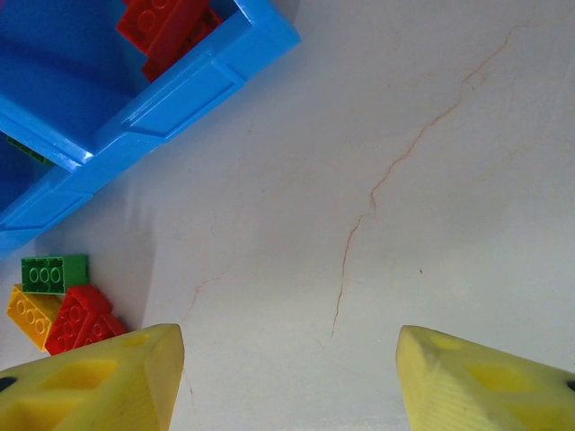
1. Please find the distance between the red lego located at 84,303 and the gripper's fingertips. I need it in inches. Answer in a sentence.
The straight-line distance between the gripper tips and the red lego located at 84,303 is 9.7 inches.
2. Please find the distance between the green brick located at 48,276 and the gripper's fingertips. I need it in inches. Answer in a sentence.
The straight-line distance between the gripper tips and the green brick located at 48,276 is 11.4 inches.
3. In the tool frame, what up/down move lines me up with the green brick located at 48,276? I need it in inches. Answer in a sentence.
The gripper's vertical error to the green brick located at 48,276, expressed in its own frame, is 4.3 inches down.
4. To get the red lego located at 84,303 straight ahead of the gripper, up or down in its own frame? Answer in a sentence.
In the gripper's frame, pointing straight at the red lego located at 84,303 requires the gripper to move down.
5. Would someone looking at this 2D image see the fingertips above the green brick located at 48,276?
No.
